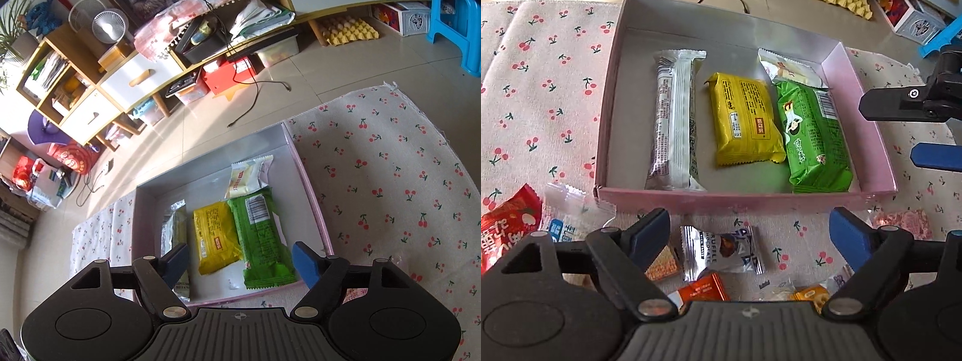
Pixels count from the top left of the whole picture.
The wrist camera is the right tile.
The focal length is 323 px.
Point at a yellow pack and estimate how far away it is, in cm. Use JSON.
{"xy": [745, 121], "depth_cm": 26.0}
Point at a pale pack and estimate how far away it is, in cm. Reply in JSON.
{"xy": [789, 69], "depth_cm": 31.2}
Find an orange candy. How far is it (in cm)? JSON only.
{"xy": [705, 291], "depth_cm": 19.0}
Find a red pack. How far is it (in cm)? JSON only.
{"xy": [496, 233], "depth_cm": 14.5}
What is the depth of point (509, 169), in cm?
18.9
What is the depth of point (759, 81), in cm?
30.0
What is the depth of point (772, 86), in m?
0.320
